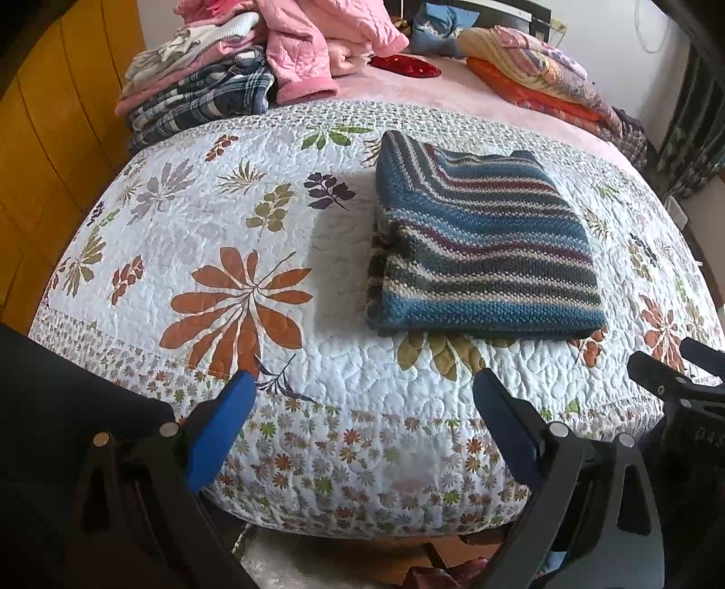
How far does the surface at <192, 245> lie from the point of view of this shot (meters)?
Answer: 0.313 meters
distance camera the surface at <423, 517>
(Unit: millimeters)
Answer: 167 millimeters
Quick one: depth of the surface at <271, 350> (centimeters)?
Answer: 24.1 centimeters
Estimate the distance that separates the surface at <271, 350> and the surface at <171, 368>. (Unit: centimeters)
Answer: 11.5 centimeters
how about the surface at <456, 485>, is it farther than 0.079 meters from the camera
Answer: yes
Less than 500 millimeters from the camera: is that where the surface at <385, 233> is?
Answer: yes
